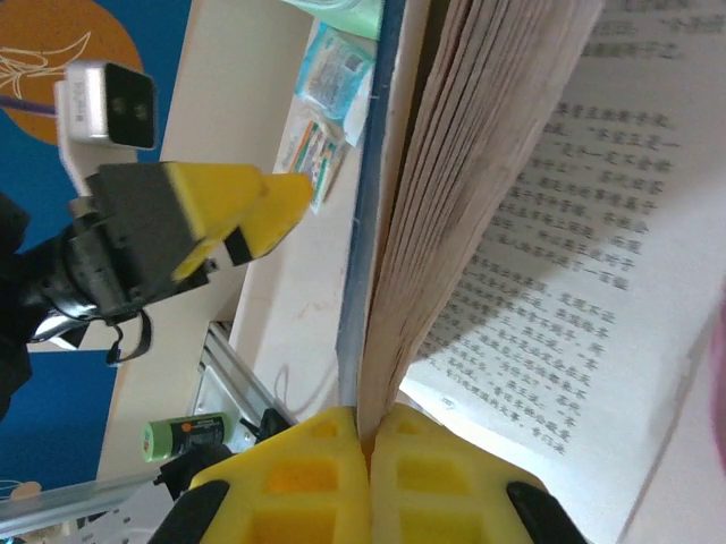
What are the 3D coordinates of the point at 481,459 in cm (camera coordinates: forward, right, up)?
(7.0, 1.9, -3.0)

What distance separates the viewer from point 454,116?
0.077m

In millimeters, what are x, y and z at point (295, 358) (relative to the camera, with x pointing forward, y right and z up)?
(536, -78, -104)

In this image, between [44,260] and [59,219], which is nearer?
[44,260]

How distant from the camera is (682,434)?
0.820 ft

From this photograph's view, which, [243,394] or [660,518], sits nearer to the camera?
[660,518]

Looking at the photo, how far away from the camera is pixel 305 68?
560 mm

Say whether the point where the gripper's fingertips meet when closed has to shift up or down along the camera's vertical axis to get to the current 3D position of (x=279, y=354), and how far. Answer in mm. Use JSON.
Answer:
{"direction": "down", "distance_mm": 70}

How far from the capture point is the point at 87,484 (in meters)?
0.677

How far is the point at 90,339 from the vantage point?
0.607 metres

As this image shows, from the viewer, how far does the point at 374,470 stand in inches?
2.63

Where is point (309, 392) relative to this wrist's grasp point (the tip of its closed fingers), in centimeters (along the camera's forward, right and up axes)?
(41.8, -6.1, -10.5)

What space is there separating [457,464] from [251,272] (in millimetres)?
588

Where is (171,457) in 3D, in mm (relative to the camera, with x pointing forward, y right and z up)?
(579, -247, -243)

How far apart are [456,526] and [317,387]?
45.5 cm

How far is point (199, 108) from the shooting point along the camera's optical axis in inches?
22.77

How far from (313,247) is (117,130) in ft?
0.992

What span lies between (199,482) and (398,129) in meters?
0.062

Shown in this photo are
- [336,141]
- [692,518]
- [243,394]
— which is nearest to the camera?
[692,518]

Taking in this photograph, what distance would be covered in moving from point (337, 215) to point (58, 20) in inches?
14.05

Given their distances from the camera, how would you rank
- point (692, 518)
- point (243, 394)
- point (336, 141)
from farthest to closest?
point (243, 394), point (336, 141), point (692, 518)

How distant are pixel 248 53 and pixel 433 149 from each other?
0.602m

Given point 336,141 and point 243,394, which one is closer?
point 336,141

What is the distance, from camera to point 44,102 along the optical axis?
1.581 feet

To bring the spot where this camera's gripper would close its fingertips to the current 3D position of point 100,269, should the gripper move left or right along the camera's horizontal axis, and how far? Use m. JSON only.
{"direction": "left", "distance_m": 0.124}

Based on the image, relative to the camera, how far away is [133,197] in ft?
0.626

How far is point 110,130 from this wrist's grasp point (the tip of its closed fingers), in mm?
221
